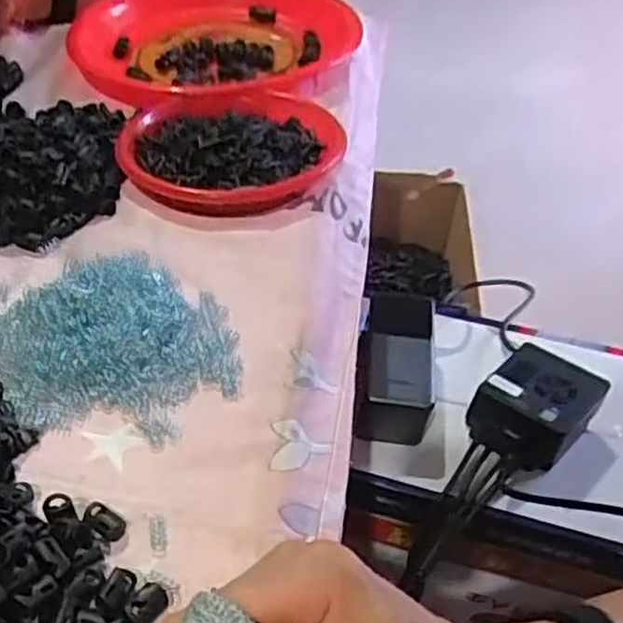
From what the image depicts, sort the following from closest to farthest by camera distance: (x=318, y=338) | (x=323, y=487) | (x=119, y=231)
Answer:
(x=323, y=487), (x=318, y=338), (x=119, y=231)

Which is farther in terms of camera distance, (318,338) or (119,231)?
(119,231)

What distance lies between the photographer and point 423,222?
1.333 m

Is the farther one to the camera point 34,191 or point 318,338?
point 34,191

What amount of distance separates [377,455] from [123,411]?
25.8cm

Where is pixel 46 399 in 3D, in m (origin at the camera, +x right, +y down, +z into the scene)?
(-0.145, 0.048, 0.371)

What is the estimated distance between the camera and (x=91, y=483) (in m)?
0.338

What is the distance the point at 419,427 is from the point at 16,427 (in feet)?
1.147

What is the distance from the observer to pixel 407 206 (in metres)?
1.313

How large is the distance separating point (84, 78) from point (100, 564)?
518mm

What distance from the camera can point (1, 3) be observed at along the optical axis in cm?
71.9

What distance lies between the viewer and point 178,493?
0.338m

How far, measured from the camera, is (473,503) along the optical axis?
541 millimetres

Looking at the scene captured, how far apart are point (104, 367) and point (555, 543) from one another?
1.197 ft

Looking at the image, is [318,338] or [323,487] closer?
[323,487]

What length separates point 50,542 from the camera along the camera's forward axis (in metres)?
0.287

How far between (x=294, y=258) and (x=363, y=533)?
248 millimetres

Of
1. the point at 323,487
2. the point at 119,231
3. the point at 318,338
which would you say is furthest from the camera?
the point at 119,231

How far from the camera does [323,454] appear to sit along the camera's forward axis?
1.249 feet

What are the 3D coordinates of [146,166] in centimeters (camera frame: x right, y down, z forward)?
(-12.3, -10.0, 54.0)

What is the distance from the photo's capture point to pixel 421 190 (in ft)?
4.291

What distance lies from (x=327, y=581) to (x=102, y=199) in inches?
14.53

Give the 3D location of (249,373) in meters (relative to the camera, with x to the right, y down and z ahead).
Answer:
(-0.036, 0.037, 0.404)
